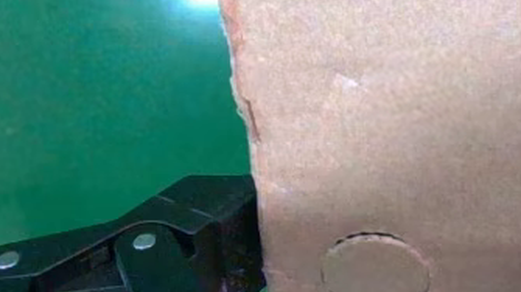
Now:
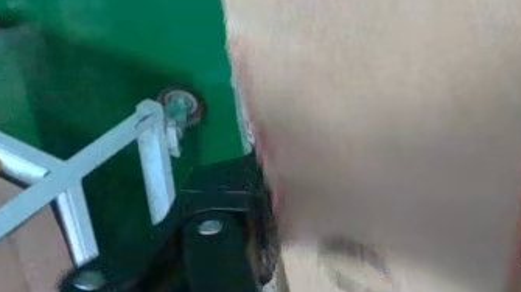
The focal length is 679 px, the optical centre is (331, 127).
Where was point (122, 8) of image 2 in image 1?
[44, 223]
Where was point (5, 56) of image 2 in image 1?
out of view
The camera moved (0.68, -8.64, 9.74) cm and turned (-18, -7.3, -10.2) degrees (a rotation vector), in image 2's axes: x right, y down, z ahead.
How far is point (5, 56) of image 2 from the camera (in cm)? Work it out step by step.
In image 1: out of view, so can't triangulate
Depth by eye ≈ 130.3 cm
